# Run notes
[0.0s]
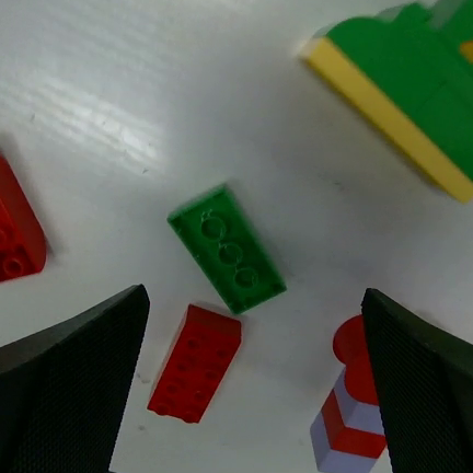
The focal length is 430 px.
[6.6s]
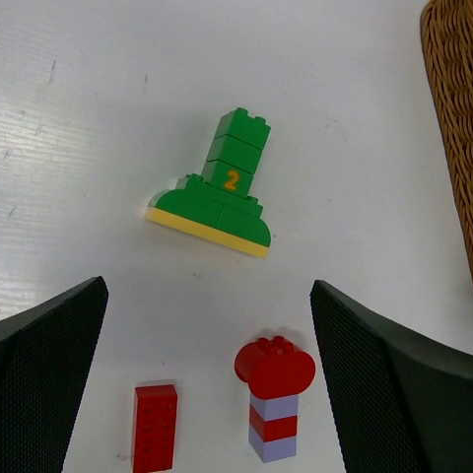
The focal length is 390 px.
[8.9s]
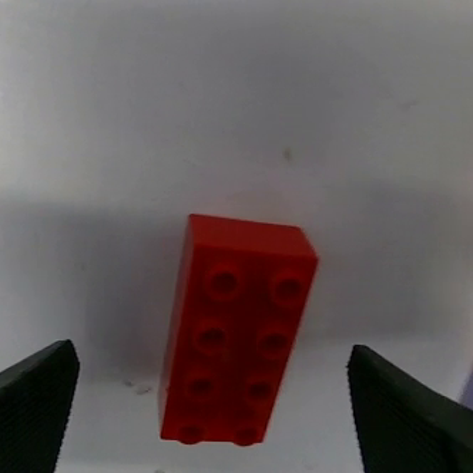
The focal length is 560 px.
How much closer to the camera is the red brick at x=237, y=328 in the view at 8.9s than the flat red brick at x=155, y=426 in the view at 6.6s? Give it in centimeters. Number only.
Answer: 15.6
